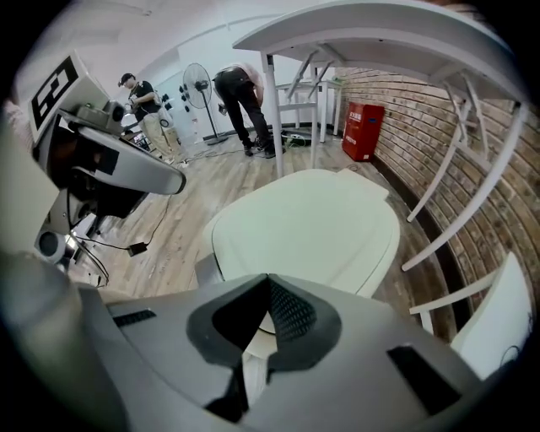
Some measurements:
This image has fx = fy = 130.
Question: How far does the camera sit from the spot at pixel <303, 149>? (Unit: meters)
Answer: Depth: 1.322 m.

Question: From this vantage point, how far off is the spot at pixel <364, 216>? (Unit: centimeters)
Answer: 15.1 cm.

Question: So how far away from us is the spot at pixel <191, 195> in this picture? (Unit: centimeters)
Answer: Its depth is about 95.6 cm.

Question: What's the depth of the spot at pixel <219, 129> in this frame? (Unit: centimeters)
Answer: Close to 221.0 cm.

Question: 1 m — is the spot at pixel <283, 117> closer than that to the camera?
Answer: no

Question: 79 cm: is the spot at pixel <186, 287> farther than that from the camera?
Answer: no

